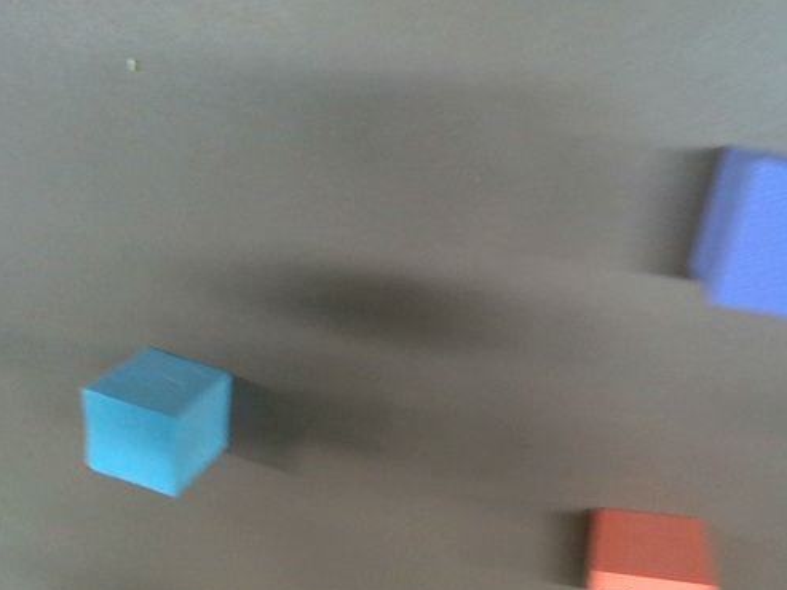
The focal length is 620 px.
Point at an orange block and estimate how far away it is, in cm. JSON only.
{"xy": [650, 555], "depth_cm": 35.3}
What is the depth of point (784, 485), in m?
0.363
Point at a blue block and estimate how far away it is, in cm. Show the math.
Position in the image: (157, 412)
Edges: (82, 397), (227, 443)
Apparent size = sqrt((227 - 82)**2 + (443 - 397)**2) = 152 px
Actual size ~ 9.3 cm
Distance = focal length * actual size / apparent size = 620 * 9.3 / 152 = 37.9 cm
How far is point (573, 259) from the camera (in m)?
0.329
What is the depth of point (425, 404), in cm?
38.6
